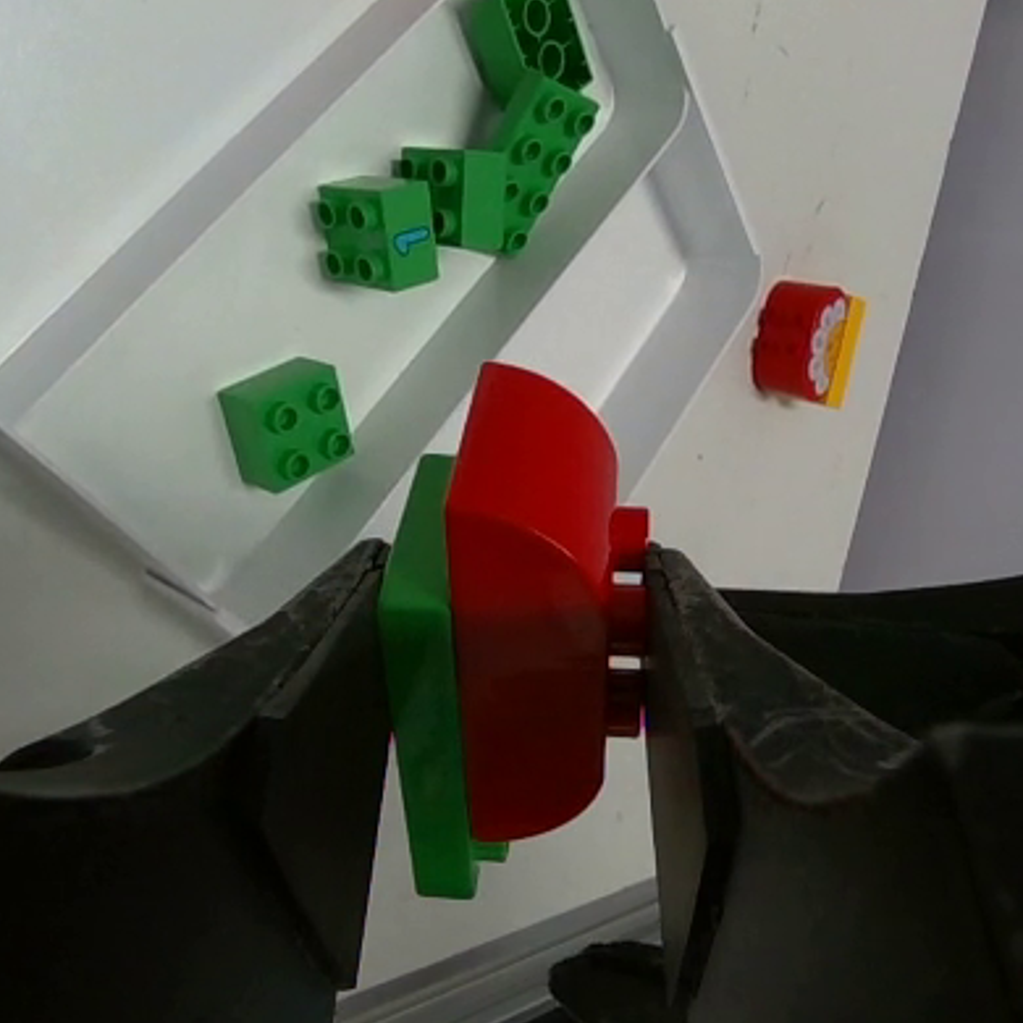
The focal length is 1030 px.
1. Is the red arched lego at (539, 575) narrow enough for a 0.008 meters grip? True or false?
False.
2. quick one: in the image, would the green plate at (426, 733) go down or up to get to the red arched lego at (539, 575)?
up
